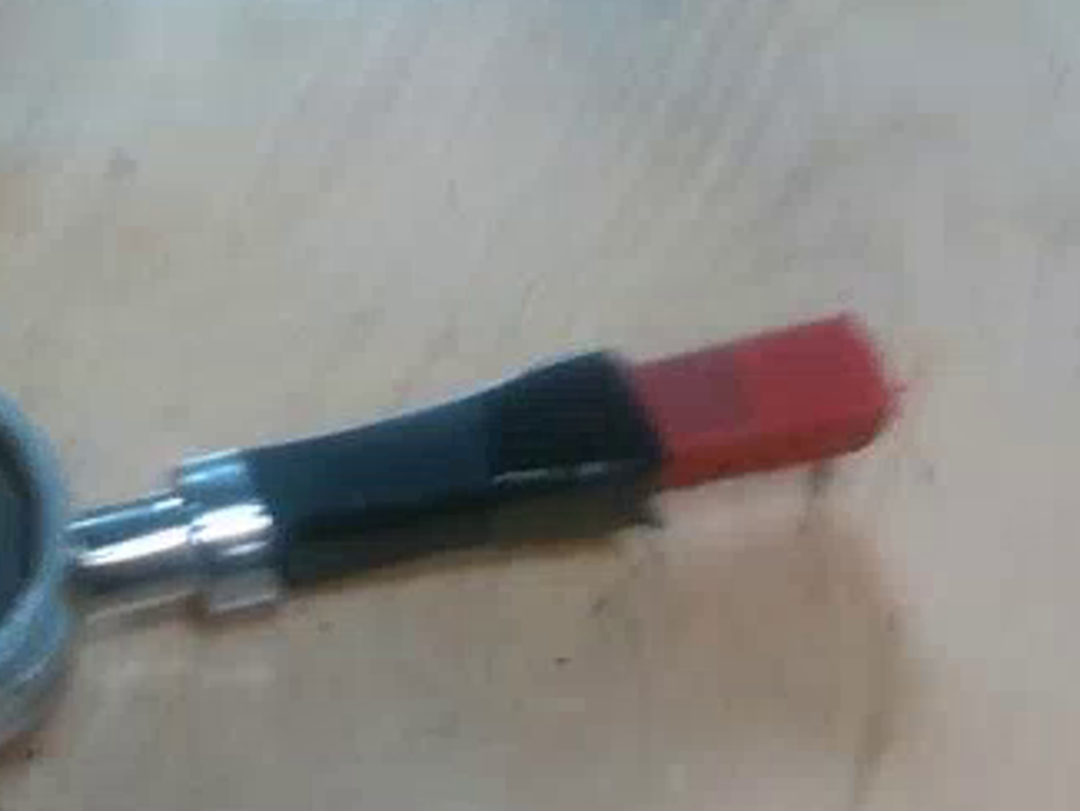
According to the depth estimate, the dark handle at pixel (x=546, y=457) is 13.2 inches from the camera.
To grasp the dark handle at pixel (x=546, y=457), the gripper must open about 1.0 inches.
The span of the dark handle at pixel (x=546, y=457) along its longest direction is 2.6 inches.
